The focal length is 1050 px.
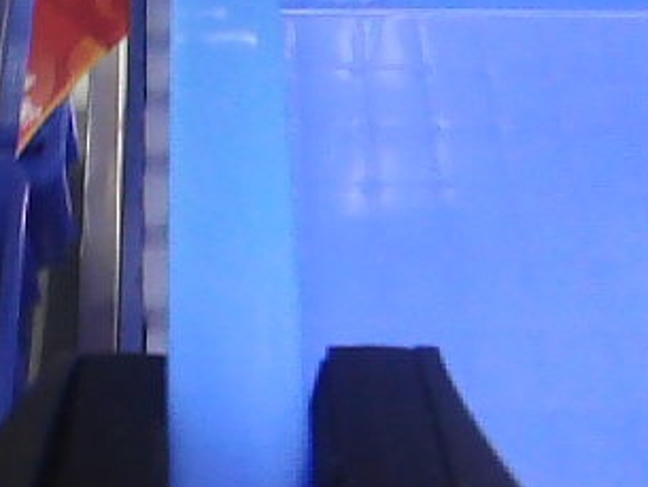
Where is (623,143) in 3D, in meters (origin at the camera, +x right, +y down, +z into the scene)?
(0.091, -0.031, 0.332)

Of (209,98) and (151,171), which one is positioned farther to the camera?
(151,171)

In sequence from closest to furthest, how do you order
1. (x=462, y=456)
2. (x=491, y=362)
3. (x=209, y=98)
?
(x=462, y=456) < (x=209, y=98) < (x=491, y=362)

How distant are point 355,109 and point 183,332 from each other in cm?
22.7

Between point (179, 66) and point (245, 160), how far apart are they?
0.053 ft

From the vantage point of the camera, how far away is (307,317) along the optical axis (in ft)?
0.975

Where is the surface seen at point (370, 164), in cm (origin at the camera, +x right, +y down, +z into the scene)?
(1.4, -2.4, 31.7)

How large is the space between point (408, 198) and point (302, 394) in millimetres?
214

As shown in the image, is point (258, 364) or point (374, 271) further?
point (374, 271)

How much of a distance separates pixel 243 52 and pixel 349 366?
46 mm

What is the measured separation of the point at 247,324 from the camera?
4.23 inches

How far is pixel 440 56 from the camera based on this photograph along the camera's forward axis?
1.109ft

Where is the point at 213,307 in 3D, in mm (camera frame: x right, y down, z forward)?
(-11, 7, 108)

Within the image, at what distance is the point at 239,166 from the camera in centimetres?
12.1

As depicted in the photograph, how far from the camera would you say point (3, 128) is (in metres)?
0.387

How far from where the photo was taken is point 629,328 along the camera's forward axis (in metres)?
0.308

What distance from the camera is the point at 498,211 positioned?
317 mm

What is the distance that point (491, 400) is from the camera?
29.2 centimetres

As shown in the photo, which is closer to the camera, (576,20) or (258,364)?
(258,364)

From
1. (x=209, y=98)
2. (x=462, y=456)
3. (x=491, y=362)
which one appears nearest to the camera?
(x=462, y=456)

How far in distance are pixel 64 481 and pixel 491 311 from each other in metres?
0.224

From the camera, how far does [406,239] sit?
0.308 m
